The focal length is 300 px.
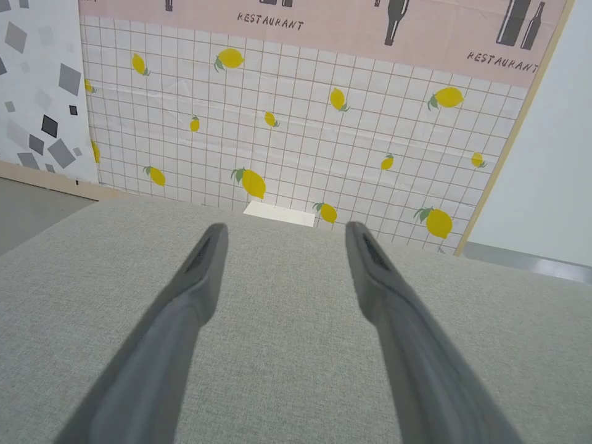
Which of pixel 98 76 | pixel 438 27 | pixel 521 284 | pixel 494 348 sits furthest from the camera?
pixel 98 76

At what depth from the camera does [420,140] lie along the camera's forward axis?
2.780 feet

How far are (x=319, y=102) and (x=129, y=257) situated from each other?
67.6 cm

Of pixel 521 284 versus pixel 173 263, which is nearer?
pixel 173 263

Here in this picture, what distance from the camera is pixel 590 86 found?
0.890 meters

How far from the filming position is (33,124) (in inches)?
37.74

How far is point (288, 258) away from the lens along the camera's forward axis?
368 mm

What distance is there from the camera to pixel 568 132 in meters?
0.958

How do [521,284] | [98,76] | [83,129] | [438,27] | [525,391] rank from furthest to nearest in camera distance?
[83,129] > [98,76] > [438,27] > [521,284] > [525,391]

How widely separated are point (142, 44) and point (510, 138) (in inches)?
41.25

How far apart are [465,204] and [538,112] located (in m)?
0.380

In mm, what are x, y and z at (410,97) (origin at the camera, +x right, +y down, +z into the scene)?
(301, -331, 802)

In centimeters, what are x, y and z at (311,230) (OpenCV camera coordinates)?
(2.3, 1.2, 46.7)

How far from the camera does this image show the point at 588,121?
0.934m

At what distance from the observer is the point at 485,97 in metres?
0.783

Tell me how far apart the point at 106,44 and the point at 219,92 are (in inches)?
14.36

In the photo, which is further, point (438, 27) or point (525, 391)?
point (438, 27)

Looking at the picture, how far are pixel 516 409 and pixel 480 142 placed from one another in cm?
76.6

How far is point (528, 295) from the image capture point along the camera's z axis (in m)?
0.398

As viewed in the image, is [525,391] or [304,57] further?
[304,57]

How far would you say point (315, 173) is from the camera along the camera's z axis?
3.041 feet

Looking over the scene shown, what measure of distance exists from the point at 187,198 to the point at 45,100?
1.878ft

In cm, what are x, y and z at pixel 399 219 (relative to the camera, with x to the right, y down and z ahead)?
(32.0, -1.1, 96.2)
